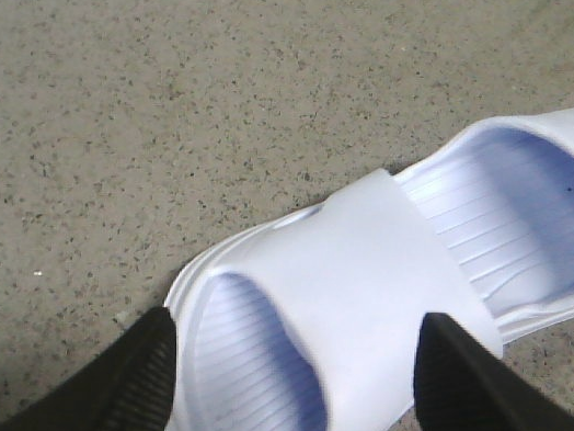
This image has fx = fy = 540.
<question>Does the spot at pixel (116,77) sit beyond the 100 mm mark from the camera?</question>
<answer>Yes.</answer>
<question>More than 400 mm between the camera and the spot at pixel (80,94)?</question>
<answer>No.</answer>
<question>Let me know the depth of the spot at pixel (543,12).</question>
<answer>506 mm, roughly.</answer>
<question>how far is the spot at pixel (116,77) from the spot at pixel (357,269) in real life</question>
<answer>Around 160 mm.</answer>
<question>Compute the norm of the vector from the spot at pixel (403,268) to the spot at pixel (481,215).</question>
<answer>70 mm or so.</answer>
